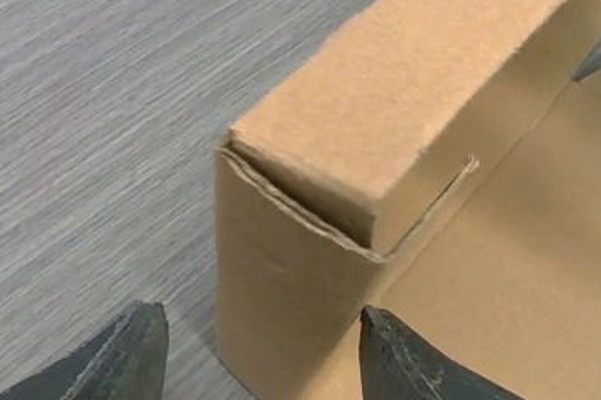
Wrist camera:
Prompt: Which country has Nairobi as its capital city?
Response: Nairobi is the capital of Kenya.

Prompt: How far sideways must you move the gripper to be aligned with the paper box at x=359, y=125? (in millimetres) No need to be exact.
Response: 17 millimetres right

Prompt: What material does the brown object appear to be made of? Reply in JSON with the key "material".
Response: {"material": "cardboard"}

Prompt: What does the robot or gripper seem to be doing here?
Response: The gripper seems to be reaching for the corner of a cardboard box, perhaps to fold or handle it.

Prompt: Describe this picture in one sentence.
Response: A dark two-fingered gripper is positioned around the corner of a plain brown box that rests on a grey, streaked surface.

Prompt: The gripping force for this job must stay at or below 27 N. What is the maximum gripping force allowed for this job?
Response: The maximum gripping force allowed is 27 N.

